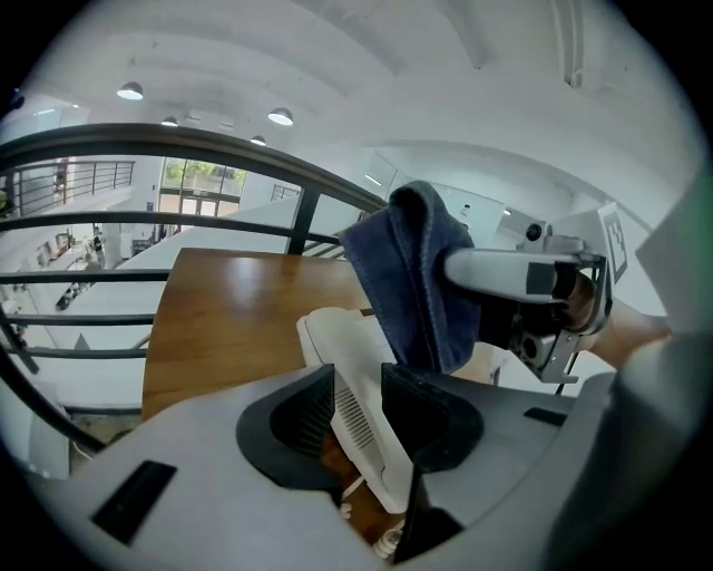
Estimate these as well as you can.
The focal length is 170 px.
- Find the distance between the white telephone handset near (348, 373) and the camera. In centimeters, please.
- I'd say 13.3 centimeters.
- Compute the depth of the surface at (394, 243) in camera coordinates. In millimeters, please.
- The depth is 99 millimeters.
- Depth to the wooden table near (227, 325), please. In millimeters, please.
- Looks like 208 millimeters.
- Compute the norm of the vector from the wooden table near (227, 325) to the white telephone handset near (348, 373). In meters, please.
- Somewhere around 0.200 meters.
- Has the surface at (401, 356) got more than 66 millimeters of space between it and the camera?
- Yep
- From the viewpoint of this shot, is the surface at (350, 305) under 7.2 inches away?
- Nope
